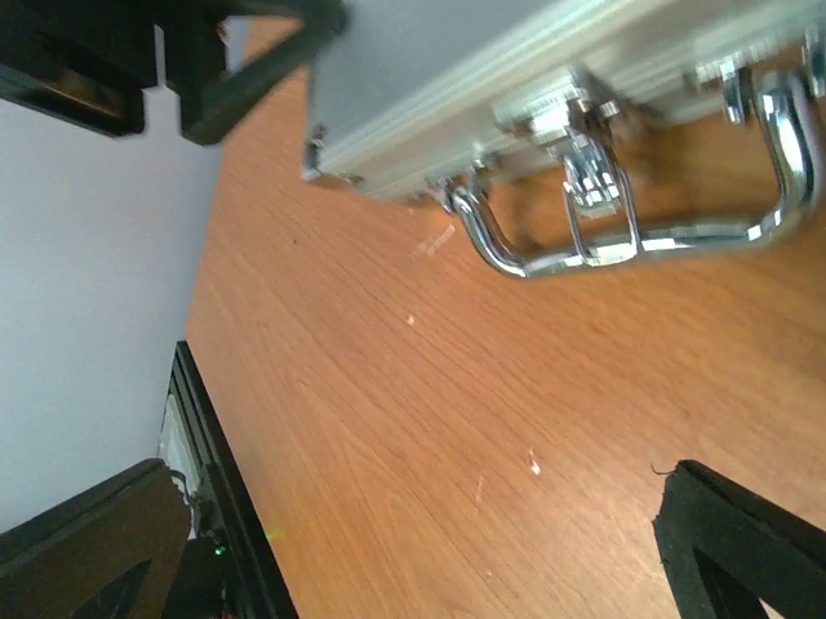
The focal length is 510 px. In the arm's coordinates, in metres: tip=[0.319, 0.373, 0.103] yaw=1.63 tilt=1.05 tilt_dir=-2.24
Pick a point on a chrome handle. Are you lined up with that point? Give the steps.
Chrome handle: at (781, 106)
Where the gripper would land if lowered vertically: (654, 457)
Offset right in the picture ~ 0.050 m
Offset up in the picture ~ 0.075 m
Picture right, in the arm's axes = (cos(yaw), sin(yaw)) = (cos(1.63), sin(1.63)) = (-0.059, 0.998)
Picture up, in the arm's axes = (-sin(yaw), cos(yaw)) = (-0.998, -0.059)
Move = offset right * picture right + offset up * picture up = 0.050 * (-0.059, 0.998) + 0.075 * (-0.998, -0.059) = (-0.078, 0.045) m
Target = tip + move = (0.319, 0.373) + (-0.078, 0.045) = (0.241, 0.418) m
Length of the move = sqrt((-0.078)**2 + 0.045**2) = 0.090 m
Lined up (within 0.02 m)? 0.090 >= 0.02, so no
